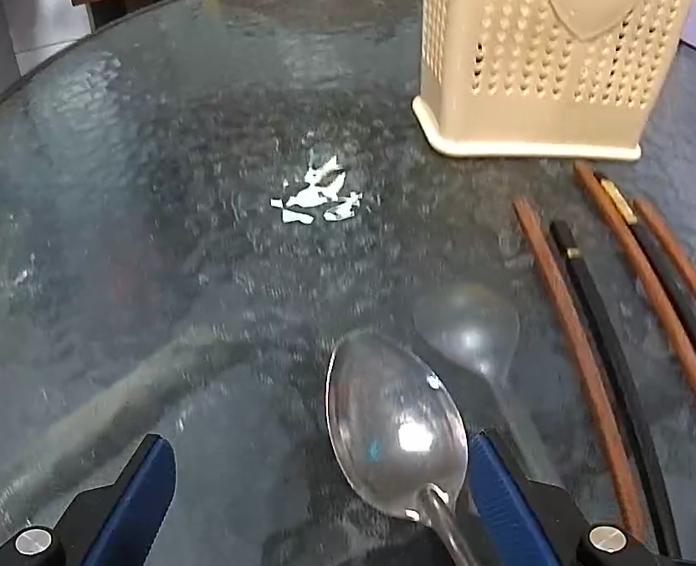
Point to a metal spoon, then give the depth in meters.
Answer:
[396,423], 0.138 meters

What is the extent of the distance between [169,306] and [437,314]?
0.100 m

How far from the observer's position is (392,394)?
14.1cm

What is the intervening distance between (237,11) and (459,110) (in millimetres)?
307

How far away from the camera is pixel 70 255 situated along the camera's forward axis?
0.204m

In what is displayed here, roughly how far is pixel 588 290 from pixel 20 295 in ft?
0.772

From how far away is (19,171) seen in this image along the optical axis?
0.828 ft

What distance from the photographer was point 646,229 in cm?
21.9

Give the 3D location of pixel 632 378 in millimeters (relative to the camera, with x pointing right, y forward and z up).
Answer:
(103, 163, -33)

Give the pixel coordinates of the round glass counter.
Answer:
(91,243)

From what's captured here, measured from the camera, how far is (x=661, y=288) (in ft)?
0.619

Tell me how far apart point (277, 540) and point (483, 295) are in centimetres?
11.6

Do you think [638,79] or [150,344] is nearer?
[150,344]

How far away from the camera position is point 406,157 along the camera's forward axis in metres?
0.255

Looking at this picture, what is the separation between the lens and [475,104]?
0.236 m

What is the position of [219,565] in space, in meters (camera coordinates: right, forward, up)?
(-0.035, 0.123, -0.077)

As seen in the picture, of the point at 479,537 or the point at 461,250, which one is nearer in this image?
the point at 479,537

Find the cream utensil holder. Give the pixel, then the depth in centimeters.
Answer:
(560, 8), 19.5 centimeters

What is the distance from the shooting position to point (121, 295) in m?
0.189

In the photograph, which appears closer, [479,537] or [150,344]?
[479,537]
